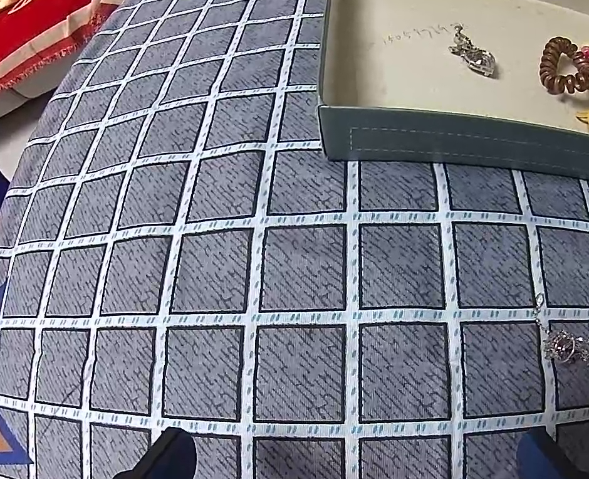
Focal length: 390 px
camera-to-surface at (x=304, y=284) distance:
155mm.
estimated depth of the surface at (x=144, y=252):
174mm.
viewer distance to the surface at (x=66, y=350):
161mm.
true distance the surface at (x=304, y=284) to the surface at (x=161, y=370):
70mm.
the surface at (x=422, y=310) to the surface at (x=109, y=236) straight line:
155mm.
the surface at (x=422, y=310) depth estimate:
141mm.
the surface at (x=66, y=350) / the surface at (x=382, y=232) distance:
159mm.
